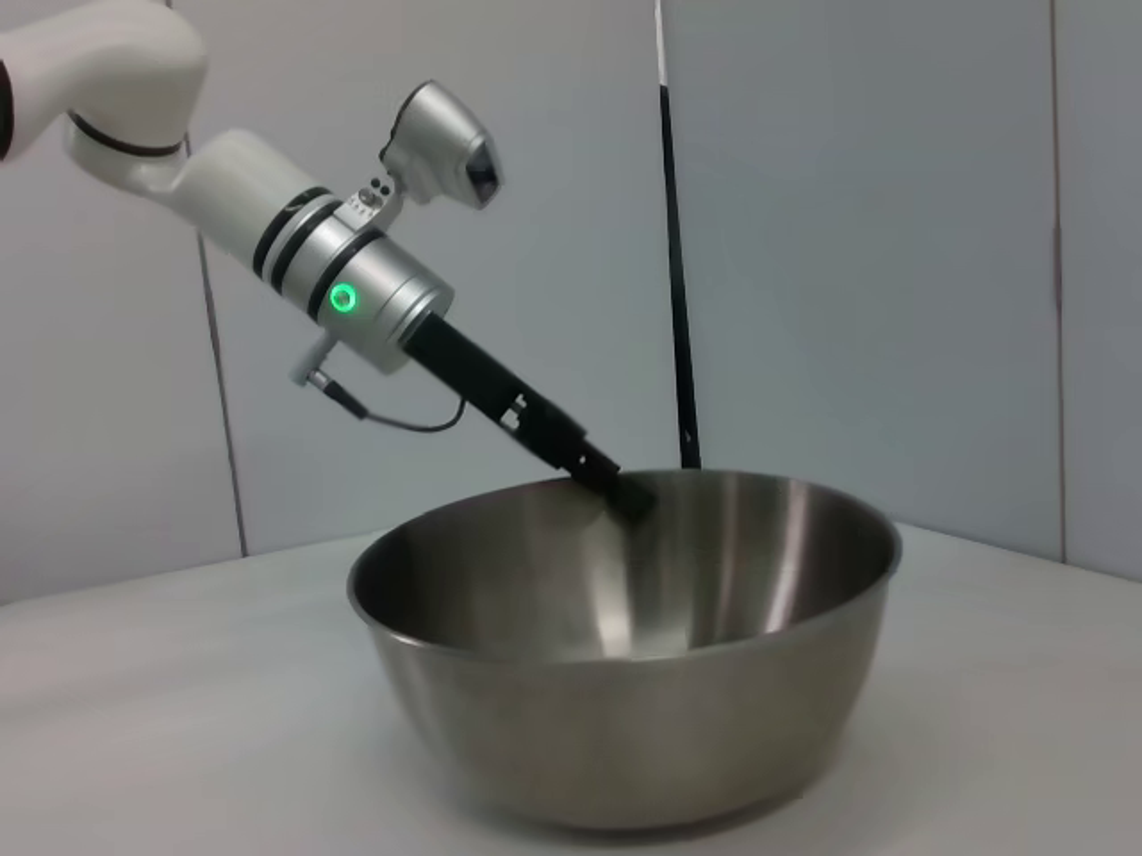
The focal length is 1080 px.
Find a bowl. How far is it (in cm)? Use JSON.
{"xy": [604, 673], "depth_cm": 35.4}
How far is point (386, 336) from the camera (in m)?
0.524
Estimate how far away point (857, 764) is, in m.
0.447
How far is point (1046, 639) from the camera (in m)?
0.568
